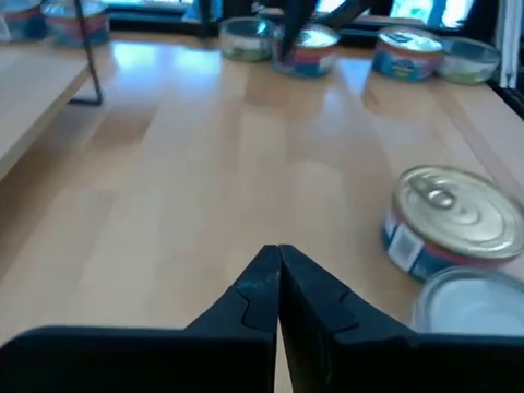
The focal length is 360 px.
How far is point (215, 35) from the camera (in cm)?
53.7
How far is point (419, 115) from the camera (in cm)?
39.9
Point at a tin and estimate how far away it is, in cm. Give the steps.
Position in the image: (457, 224)
Edge pixels: (382, 230), (520, 204)
Size in pixels = √((520 - 382)² + (230 - 204)²) = 140 px
True size ≈ 9.1 cm
Distance from the camera = focal length × true size / size in pixels = 360 × 9.1 / 140 = 23.4 cm
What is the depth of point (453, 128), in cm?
38.3
